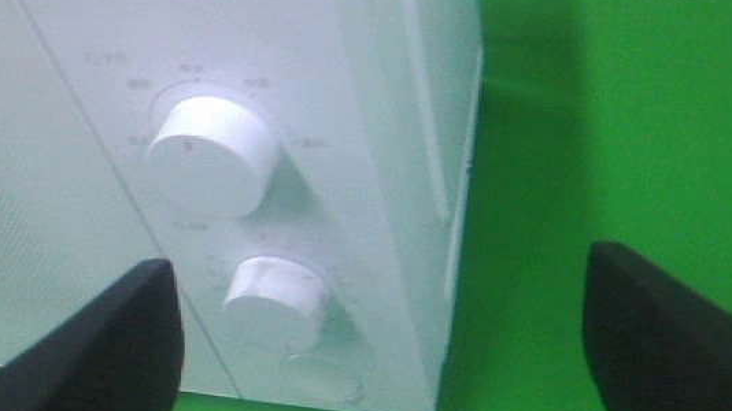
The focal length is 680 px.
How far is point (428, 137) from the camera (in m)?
0.29
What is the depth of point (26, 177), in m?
0.25
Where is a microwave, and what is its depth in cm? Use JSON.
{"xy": [207, 59], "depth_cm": 19.3}
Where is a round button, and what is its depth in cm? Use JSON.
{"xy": [213, 152], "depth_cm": 19.4}
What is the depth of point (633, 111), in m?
0.46
